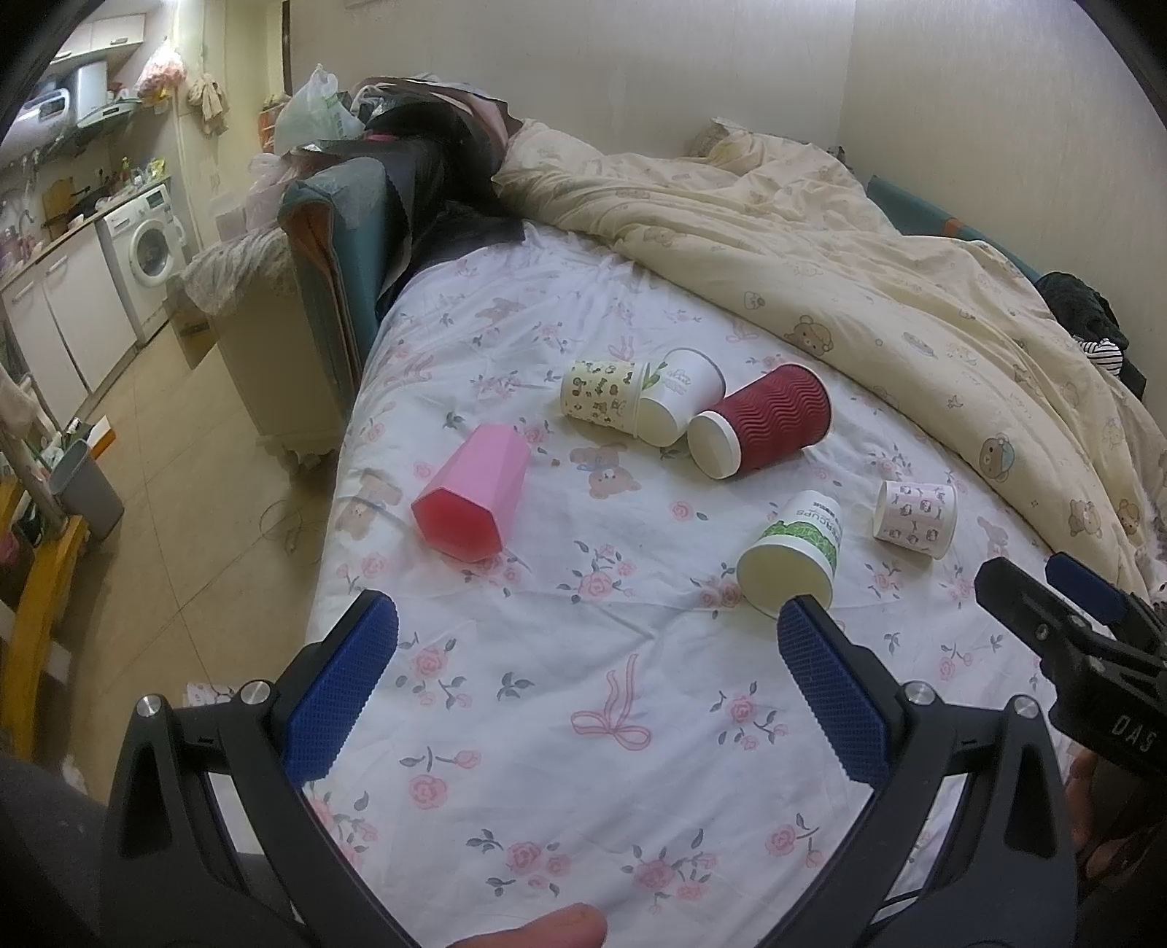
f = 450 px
Between the white cup at pixel (686, 383) and the pink plastic cup at pixel (464, 511), which is further from where the shot was taken? Use a full sentence. -> For the pink plastic cup at pixel (464, 511) versus the white cup at pixel (686, 383), the deeper object is the white cup.
Width of the pink plastic cup at pixel (464, 511) please. Use a full sentence. -> The real width of the pink plastic cup at pixel (464, 511) is roughly 0.059 m.
Please work out how wide the white cup at pixel (686, 383) is. Use a full sentence. -> Width-wise, the white cup at pixel (686, 383) comes in at 0.054 m.
Looking at this photo, what's the depth of the dark red ribbed cup at pixel (780, 413)? Use a full sentence. -> Seen from the camera, the dark red ribbed cup at pixel (780, 413) lies at a depth of 0.362 m.
